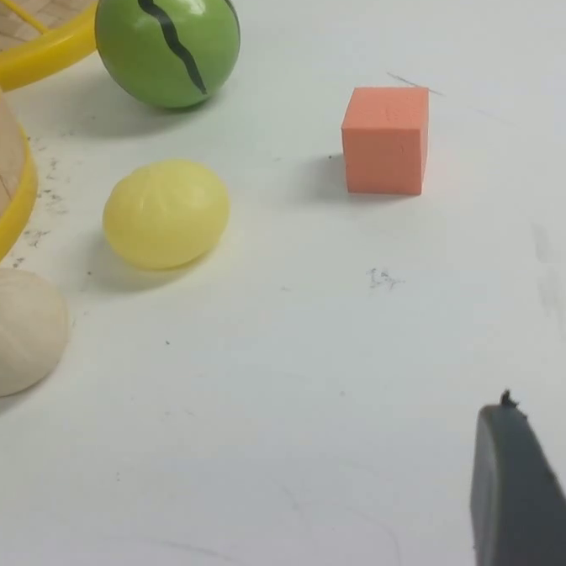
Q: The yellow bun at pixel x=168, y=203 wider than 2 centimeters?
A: yes
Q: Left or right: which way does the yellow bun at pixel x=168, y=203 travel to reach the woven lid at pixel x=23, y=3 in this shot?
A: left
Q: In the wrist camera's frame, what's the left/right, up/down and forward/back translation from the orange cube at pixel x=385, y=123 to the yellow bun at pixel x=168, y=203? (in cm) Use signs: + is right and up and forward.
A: -8.8, -3.4, -1.2
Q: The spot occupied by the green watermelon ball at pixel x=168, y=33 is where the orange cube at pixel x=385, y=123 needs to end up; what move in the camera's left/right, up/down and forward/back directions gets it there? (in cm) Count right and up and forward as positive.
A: -9.8, 5.3, 5.0
